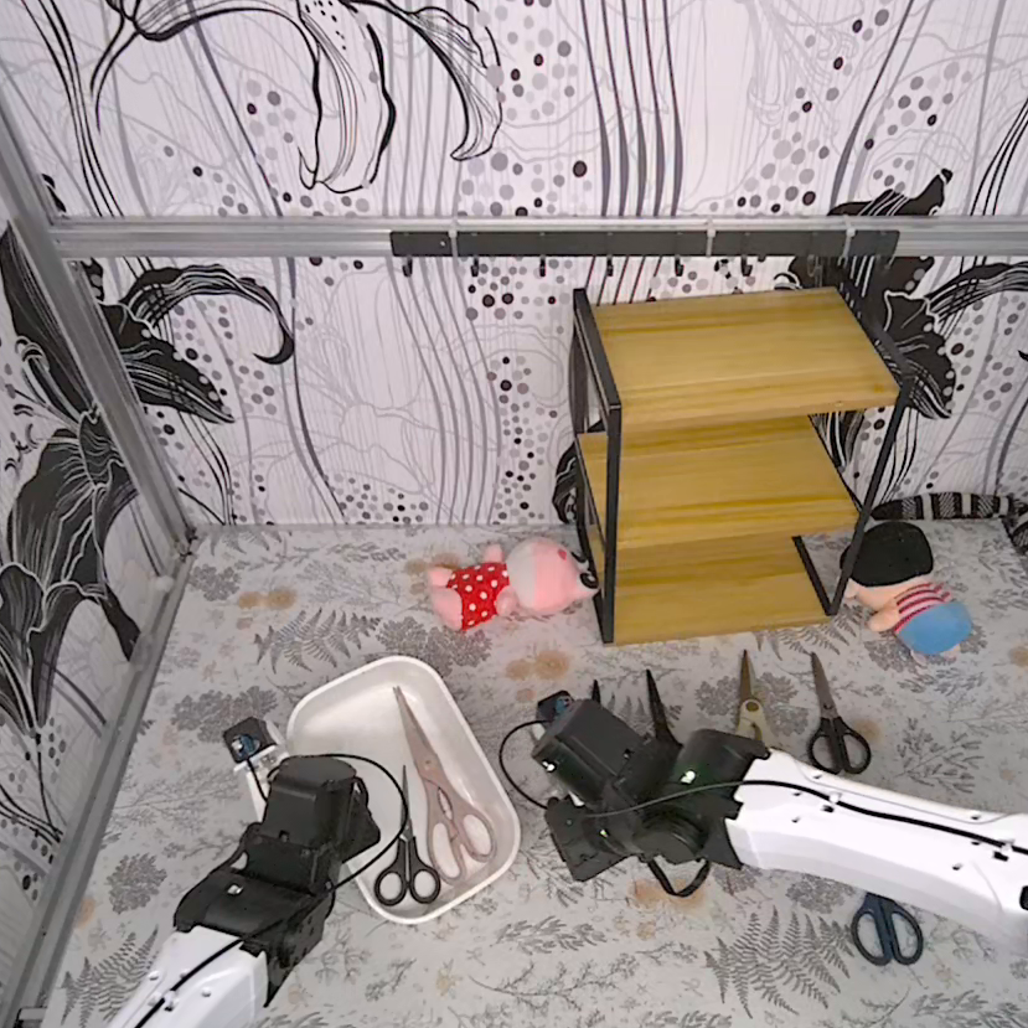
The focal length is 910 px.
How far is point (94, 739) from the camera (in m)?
1.076
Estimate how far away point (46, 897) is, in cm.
96.5
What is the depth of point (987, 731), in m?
1.033
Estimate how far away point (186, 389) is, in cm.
110.4
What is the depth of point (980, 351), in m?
1.073
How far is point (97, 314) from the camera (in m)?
1.012
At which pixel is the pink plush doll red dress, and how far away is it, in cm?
(536, 576), 109.6 cm
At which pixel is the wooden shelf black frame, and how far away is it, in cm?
(731, 450), 109.3 cm
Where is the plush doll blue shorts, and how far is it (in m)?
(890, 564), 1.088 m
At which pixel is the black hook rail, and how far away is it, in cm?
(402, 244), 92.0 cm
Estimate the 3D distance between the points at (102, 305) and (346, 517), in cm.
39.0
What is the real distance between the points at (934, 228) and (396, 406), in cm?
64.2
